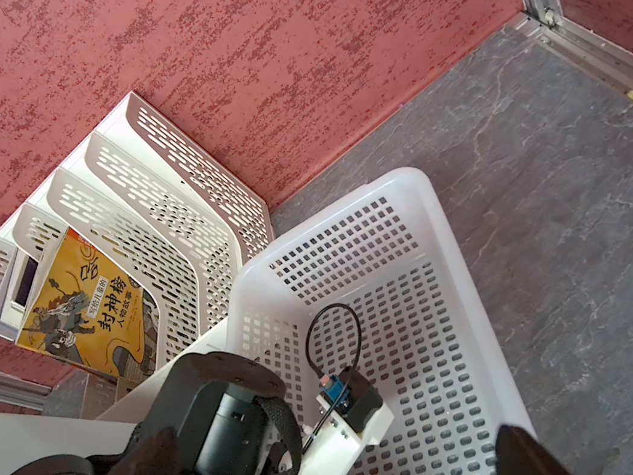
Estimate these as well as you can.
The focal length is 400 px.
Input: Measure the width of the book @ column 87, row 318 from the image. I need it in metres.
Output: 0.166 metres.
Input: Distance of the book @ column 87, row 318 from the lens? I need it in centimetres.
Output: 52.5 centimetres.
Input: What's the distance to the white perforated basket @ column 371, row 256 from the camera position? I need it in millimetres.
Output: 481 millimetres.
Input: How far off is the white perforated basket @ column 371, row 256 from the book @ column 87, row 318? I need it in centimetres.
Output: 37.6 centimetres.
